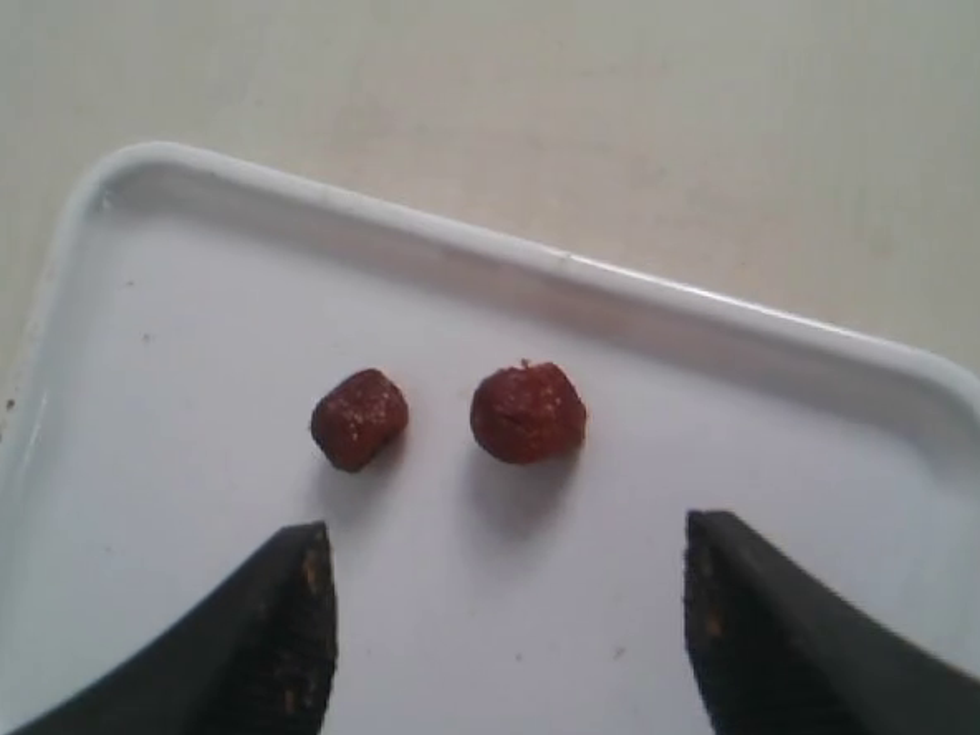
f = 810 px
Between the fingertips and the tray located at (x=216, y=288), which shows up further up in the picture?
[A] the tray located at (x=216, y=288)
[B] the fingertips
A

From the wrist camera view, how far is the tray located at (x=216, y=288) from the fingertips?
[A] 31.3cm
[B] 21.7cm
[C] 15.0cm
C

